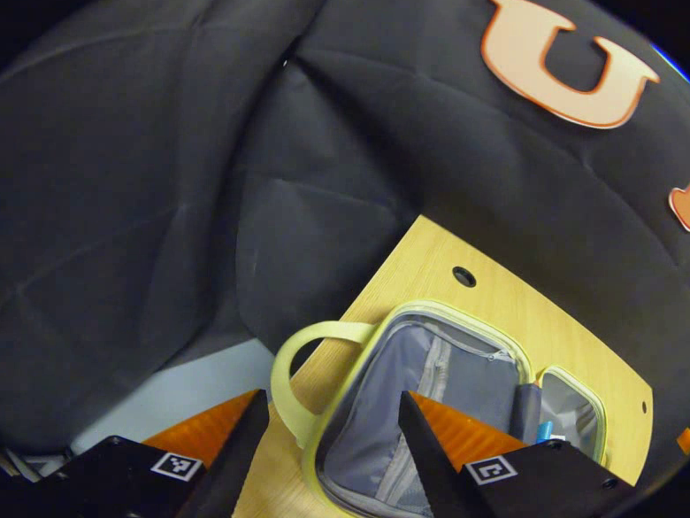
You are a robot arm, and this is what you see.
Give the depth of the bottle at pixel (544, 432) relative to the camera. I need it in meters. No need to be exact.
From the lens, the bottle at pixel (544, 432) is about 0.23 m away.
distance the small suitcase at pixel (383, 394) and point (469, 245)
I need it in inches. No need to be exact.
As the crow flies, the small suitcase at pixel (383, 394) to point (469, 245) is 18 in.
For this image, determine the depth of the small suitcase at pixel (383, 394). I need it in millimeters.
The small suitcase at pixel (383, 394) sits 246 mm from the camera.
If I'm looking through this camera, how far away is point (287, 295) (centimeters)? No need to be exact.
Point (287, 295) lies at roughly 73 cm from the camera.
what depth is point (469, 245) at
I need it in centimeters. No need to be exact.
In camera coordinates, point (469, 245) has a depth of 60 cm.
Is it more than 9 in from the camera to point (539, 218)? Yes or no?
yes
